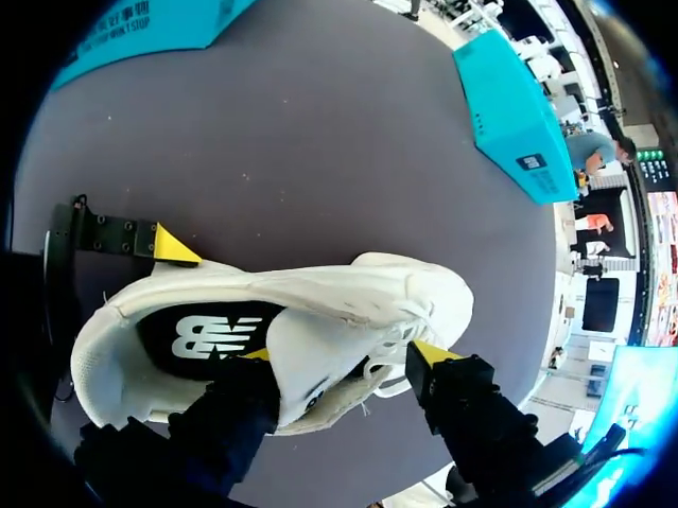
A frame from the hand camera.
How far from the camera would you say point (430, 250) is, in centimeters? approx. 23.4 centimeters
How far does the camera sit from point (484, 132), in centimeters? approx. 27.1 centimeters
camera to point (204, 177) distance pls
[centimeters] approx. 14.5 centimeters
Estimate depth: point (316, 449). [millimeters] approx. 173 millimeters
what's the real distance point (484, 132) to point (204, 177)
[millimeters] approx. 392 millimeters
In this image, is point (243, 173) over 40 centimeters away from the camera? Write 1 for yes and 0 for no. 0
